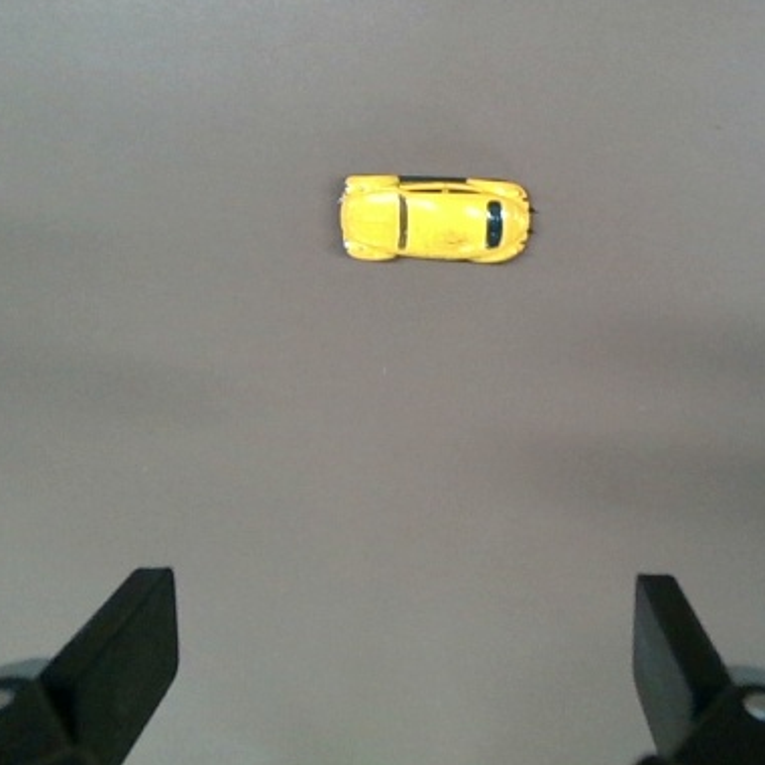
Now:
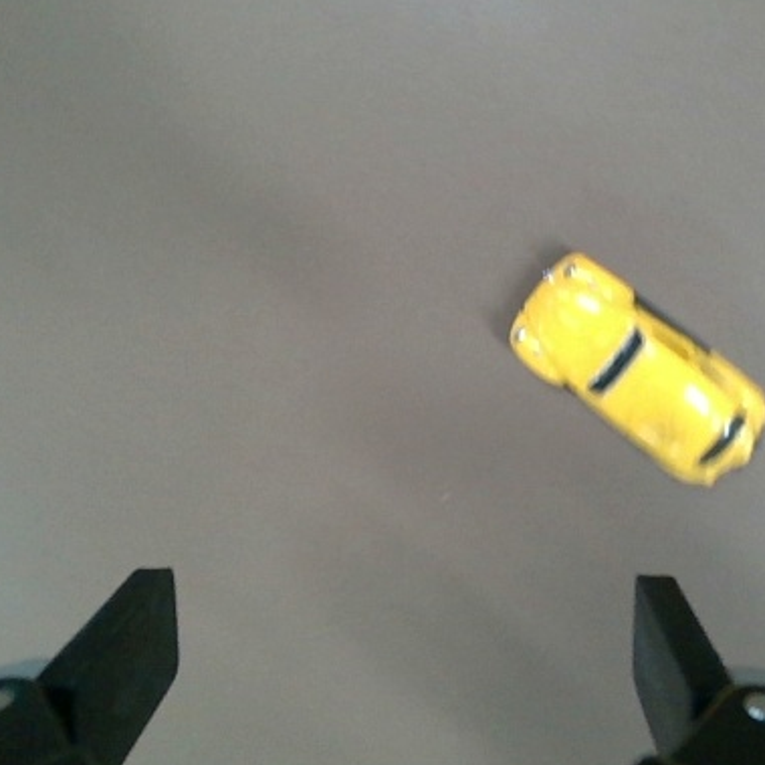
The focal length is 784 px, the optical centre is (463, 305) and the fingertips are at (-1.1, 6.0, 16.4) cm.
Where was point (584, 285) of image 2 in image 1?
[363, 191]
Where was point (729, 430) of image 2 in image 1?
[492, 213]
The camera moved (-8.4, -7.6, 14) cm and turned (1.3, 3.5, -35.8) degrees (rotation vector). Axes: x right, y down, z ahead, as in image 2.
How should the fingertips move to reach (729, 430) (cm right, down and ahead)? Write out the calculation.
In image 1: (492, 213)
Lens distortion: small
With the camera's turn undone = (492, 213) rotated by (-1.3, -3.5, 35.8) degrees = (490, 250)
Disparity in x = 490 − 729 = -239 px
Pixels from centre = 490 − 463 = 27 px
Depth = (focal length × move right − pixels from centre × move ahead) / disparity = (784 × (-8.4) − 27 × 14) / (-239) = (-6585.6 − 378) / (-239) = -6963.6 / (-239) = 29.1 cm
Right of the camera = (x − centre x) × depth / focal length = (729 − 463) × 29.1 / 784 = 9.9 cm
Down from the camera = (y − centre y) × depth / focal length = (430 − 305) × 29.1 / 784 = 4.6 cm
From the fingertips = (right, down, depth) − fingertips = (9.9, 4.6, 29.1) − (-1.1, 6.0, 16.4) = (11.0, -1.4, 12.7) cm
Between the fingers? no
